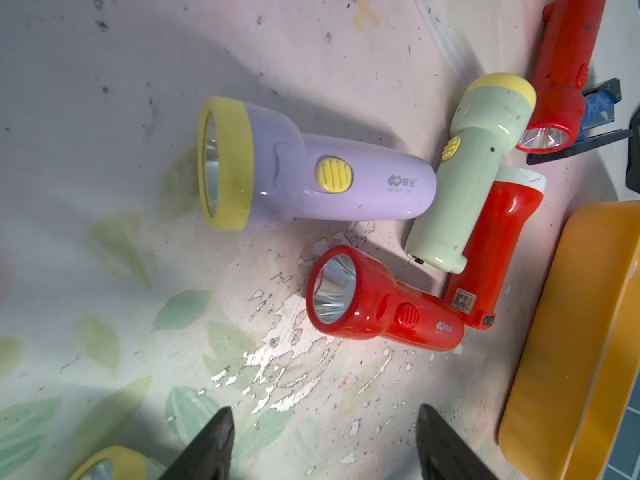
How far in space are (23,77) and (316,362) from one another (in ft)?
0.573

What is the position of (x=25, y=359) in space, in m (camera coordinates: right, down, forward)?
(-0.112, 0.042, 0.102)

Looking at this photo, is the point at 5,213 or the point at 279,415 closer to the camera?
the point at 5,213

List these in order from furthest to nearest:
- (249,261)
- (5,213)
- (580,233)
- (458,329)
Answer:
1. (580,233)
2. (458,329)
3. (249,261)
4. (5,213)

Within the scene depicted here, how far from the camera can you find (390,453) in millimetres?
223

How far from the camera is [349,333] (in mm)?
133

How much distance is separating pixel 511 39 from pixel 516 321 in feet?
0.895

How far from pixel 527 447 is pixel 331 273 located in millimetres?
342

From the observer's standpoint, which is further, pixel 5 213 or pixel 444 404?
pixel 444 404

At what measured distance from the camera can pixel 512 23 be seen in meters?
0.228

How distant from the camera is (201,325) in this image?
0.435 ft

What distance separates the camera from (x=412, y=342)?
0.548 feet

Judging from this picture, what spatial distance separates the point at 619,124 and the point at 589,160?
0.100 meters

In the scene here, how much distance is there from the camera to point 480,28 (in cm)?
20.9

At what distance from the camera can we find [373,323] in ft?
0.431

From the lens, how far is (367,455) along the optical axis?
0.208m

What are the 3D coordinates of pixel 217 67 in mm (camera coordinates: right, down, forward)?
(-45, -70, 123)
